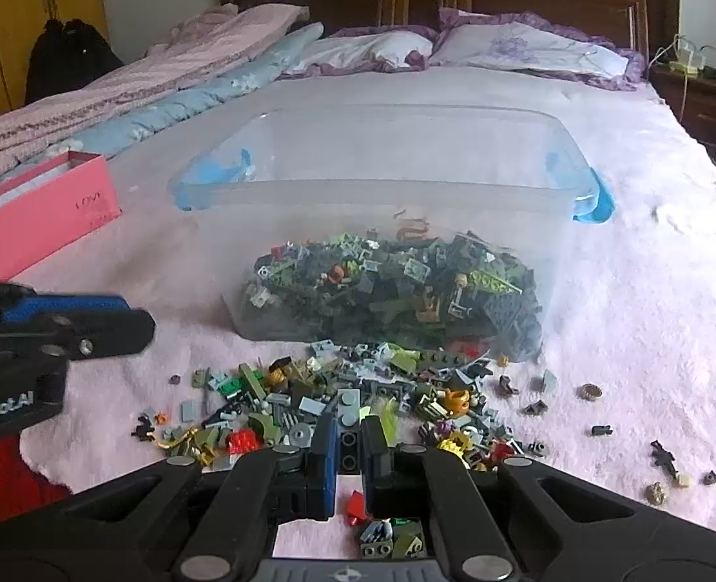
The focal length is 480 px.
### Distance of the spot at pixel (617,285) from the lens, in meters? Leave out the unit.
0.401

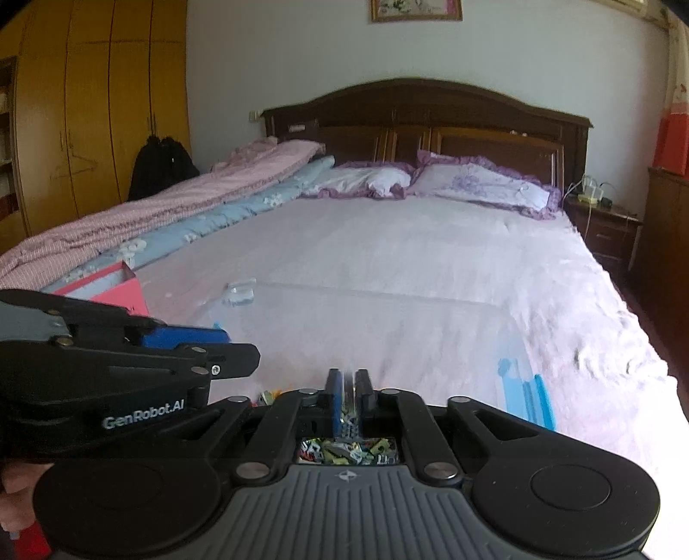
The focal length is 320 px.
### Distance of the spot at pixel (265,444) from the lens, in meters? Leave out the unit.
0.065

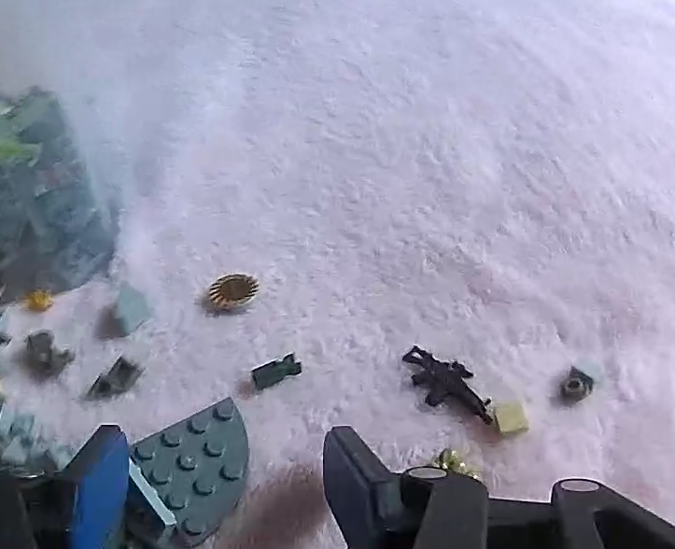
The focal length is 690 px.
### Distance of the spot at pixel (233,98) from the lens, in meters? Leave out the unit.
0.297

